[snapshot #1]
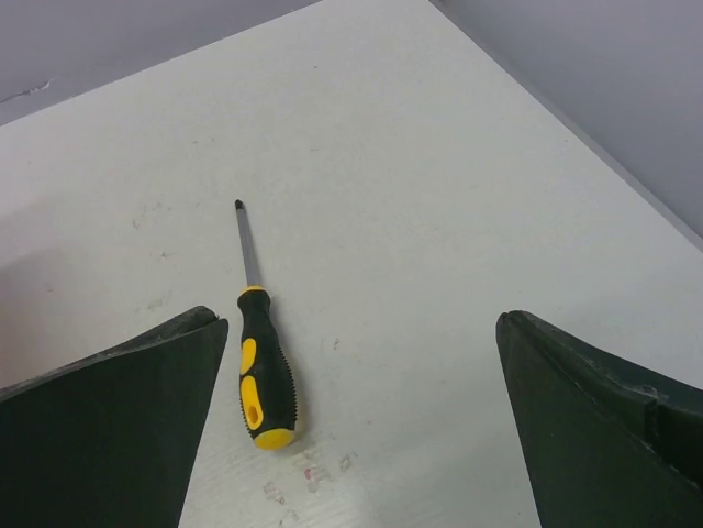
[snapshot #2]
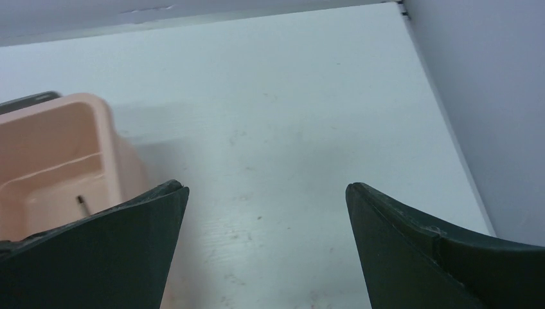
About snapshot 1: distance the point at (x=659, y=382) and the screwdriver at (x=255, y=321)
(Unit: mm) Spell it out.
two hundred twenty-eight millimetres
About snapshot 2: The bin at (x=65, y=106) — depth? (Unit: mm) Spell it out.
two hundred eighty-two millimetres
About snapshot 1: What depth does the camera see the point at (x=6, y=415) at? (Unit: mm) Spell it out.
sixty-eight millimetres
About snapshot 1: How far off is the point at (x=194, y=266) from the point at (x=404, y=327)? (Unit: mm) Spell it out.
one hundred sixty-one millimetres
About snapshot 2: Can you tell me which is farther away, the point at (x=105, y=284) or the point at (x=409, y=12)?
the point at (x=409, y=12)
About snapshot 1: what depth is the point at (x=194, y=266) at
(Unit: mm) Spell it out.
three hundred forty-five millimetres
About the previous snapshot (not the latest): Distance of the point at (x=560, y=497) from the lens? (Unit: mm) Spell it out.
one hundred three millimetres
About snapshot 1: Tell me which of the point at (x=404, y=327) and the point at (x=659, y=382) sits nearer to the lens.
the point at (x=659, y=382)
